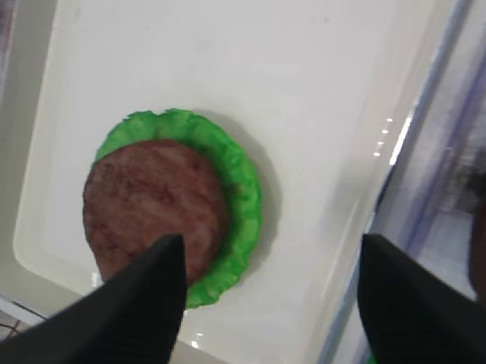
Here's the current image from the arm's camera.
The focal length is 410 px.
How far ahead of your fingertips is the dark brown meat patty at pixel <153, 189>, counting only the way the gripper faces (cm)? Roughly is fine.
Something like 10 centimetres.
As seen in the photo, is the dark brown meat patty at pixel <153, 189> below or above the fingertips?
In the photo, the dark brown meat patty at pixel <153, 189> is above the fingertips.
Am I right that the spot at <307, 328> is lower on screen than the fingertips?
Yes.
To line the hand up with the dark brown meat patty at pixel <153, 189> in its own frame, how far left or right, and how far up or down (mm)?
It's 64 millimetres to the left and 21 millimetres down in the gripper's frame.
